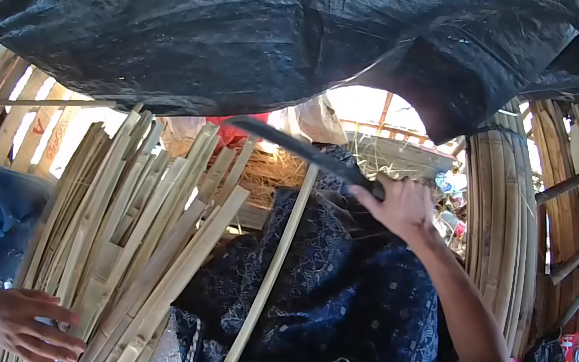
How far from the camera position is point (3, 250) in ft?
1.840

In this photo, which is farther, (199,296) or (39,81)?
(39,81)

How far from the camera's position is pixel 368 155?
1213mm

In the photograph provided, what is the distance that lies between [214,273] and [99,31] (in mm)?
538

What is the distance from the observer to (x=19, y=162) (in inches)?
27.57

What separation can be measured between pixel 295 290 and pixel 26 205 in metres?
0.720

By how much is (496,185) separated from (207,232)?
2.101ft

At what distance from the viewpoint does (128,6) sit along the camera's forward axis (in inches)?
16.07

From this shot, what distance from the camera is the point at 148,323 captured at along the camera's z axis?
51.4 centimetres

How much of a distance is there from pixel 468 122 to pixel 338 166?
16.15 inches

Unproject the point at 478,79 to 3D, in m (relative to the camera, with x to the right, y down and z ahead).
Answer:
(0.406, -0.224, 0.533)

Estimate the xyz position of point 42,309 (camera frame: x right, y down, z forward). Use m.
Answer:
(-0.287, 0.143, 0.247)

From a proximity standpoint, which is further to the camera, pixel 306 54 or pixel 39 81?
pixel 39 81

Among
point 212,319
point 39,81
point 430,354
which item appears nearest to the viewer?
point 430,354

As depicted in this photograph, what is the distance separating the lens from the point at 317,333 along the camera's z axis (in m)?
0.461

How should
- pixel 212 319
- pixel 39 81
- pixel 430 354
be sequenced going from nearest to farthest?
pixel 430 354, pixel 212 319, pixel 39 81

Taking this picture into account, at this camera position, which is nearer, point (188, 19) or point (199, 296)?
point (188, 19)

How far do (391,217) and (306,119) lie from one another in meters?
0.631

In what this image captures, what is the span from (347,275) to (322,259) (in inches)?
2.22

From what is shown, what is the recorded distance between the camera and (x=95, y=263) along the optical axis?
1.716 ft

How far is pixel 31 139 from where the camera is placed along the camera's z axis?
737 millimetres

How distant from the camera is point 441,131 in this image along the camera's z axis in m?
0.760

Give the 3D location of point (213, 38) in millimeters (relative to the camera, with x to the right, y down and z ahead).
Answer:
(-135, -280, 537)
